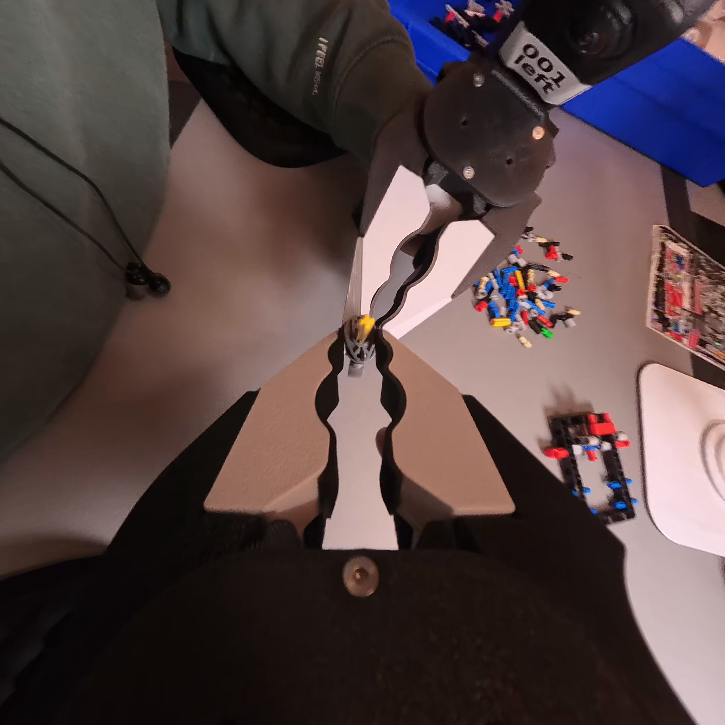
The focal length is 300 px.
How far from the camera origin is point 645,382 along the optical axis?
30.7cm

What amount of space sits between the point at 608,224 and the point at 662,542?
0.342m

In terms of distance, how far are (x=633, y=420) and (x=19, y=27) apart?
0.470 metres

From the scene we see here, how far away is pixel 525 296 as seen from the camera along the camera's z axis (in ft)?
0.957

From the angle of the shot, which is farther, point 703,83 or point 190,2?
point 703,83

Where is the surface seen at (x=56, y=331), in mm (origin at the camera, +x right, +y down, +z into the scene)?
(-155, -16, 154)

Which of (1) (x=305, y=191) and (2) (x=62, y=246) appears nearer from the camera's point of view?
(2) (x=62, y=246)

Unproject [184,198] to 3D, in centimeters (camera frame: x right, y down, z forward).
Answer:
(-13.9, -12.8, 23.8)

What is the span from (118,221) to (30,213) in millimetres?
52

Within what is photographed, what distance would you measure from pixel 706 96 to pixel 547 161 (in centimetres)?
41.5

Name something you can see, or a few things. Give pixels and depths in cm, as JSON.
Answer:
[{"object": "white tray", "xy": [675, 451], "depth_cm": 29.2}, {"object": "grey gear", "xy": [360, 351], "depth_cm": 14.9}, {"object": "yellow axle", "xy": [365, 322], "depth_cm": 14.9}, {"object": "blue bin", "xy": [648, 118], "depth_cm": 39.3}, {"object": "black frame build", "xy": [591, 462], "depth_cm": 26.7}, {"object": "booklet", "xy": [687, 294], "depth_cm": 37.0}]

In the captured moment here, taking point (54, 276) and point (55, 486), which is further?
point (55, 486)

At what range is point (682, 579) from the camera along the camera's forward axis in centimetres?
25.8

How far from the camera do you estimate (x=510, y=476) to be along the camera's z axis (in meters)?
0.070

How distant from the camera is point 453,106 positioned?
0.149m

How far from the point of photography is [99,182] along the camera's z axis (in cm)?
16.0

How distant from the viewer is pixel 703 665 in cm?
24.1

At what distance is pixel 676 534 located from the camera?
0.265 metres
